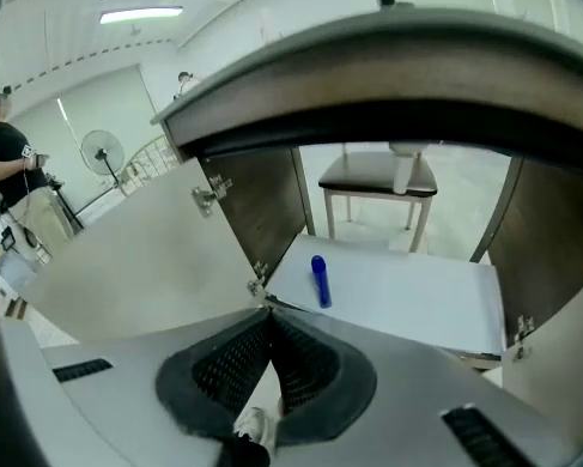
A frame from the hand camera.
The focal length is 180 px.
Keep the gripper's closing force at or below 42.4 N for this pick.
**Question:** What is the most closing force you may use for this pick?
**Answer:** 42.4 N

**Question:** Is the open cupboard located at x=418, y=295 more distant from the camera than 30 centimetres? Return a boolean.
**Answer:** True

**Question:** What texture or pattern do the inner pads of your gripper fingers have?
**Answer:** They have a dark, mesh-like pattern of small holes or bumps.

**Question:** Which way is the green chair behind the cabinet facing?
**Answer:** The chair isn't green; it has a dark seat and a pale frame.

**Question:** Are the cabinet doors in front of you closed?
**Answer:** No, the cabinet doors are open.

